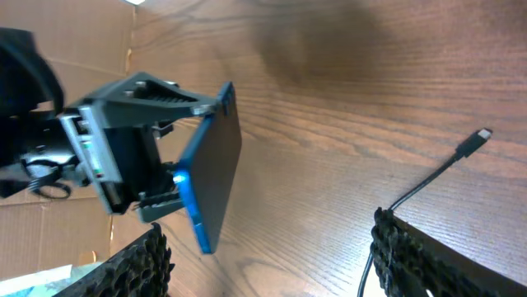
How far forward until the jaws are level with the connector seen at (480, 136)? Answer: 0.153 meters
To grab the connector seen at (480, 136), do I steer left or right? Answer: right
